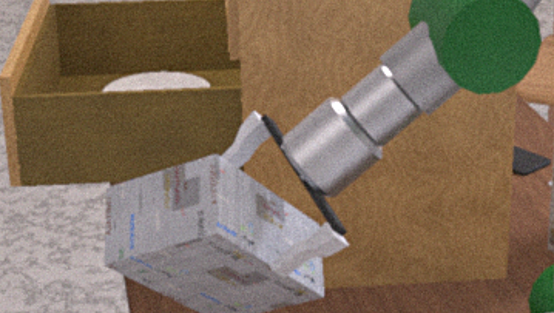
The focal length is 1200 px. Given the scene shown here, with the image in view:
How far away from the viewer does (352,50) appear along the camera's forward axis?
135.1cm

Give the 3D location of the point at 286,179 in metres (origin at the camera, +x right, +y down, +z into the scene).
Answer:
(0.011, 0.027, 1.410)

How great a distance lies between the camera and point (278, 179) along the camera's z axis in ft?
4.623

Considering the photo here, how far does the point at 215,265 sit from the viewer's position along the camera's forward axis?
3.064 ft

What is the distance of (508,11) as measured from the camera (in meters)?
0.886

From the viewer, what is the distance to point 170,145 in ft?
4.576

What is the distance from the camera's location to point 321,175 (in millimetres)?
931

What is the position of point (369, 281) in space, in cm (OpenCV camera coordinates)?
(11.3, 15.2, 147.1)

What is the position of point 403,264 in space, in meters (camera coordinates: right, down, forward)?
(0.154, 0.131, 1.465)

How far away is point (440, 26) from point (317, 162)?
0.141 m

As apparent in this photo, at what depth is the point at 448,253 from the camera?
146.3 centimetres

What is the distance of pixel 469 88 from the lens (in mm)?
905

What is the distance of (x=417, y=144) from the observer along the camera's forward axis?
140.2 centimetres
